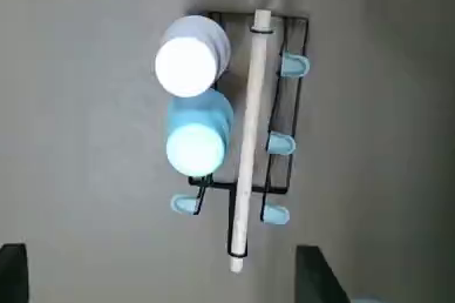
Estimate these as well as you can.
Determine whether the blue cup at (196, 142) is within 20 cm of the end-effector fingertips.
=> No
Find the gripper displacement, left-right and up-down in the camera view, that aligns it with the white cup at (191, 62).
=> Right 0.7 cm / up 5.5 cm
What's the distance from my viewpoint to the white cup at (191, 62)?
=> 41.2 cm
